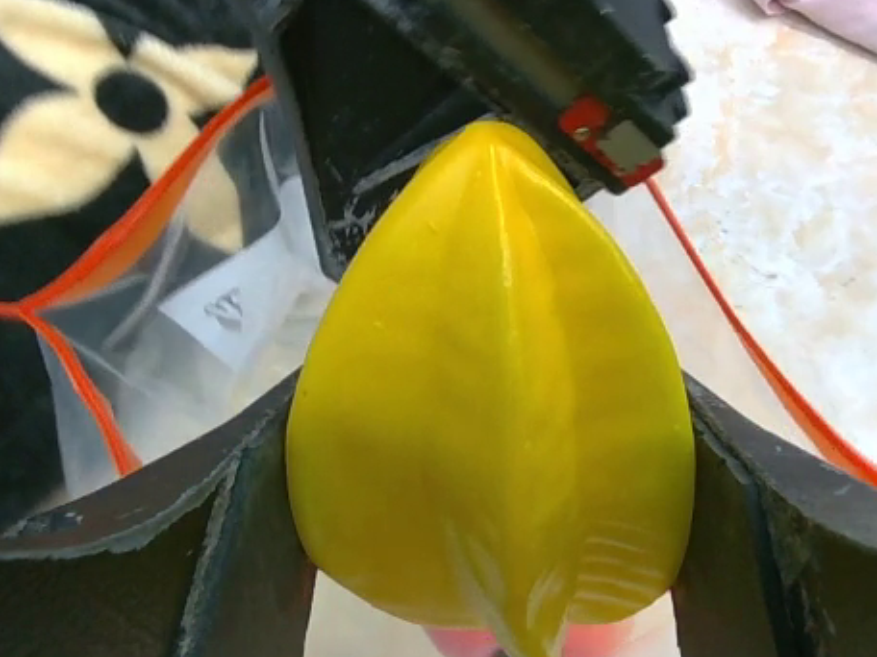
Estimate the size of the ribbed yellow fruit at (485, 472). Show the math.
Actual size ≈ 6.9 cm
Endpoints: (411, 621), (606, 233)
Size in the image = √((606 - 411)² + (621 - 233)²) = 434 px
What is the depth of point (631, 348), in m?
0.108
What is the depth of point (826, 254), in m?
0.436
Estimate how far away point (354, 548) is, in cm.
11.4
